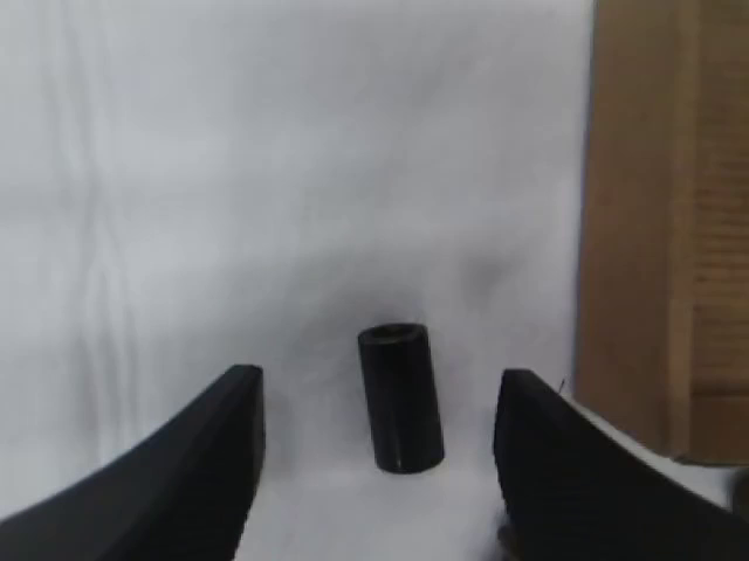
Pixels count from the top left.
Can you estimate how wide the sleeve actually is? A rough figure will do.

I'd say 2 centimetres.

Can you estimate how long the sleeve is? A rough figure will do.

Approximately 4 centimetres.

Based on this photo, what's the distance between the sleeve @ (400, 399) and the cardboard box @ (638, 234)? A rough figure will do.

~7 centimetres

